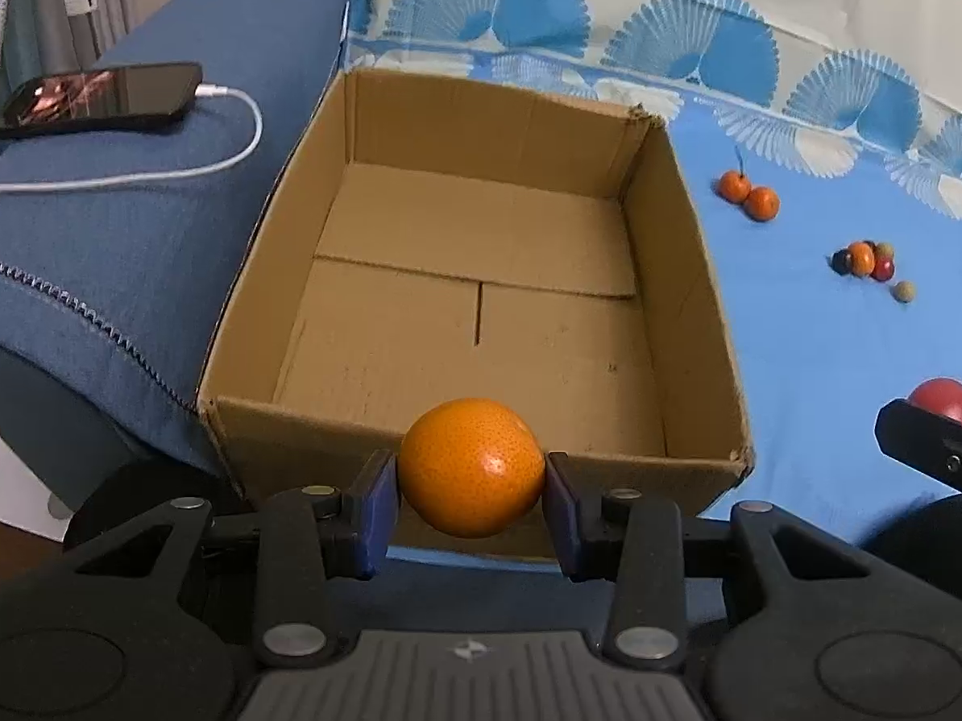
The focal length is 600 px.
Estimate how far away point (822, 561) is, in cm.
7.6
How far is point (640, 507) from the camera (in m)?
0.098
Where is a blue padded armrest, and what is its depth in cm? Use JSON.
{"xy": [103, 289], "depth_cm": 28.2}
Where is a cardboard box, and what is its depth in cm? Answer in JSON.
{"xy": [452, 238], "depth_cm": 50.1}
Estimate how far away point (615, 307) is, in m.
0.474
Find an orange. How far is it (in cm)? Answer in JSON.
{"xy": [470, 464], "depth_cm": 13.2}
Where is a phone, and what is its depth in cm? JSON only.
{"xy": [121, 97], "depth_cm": 34.6}
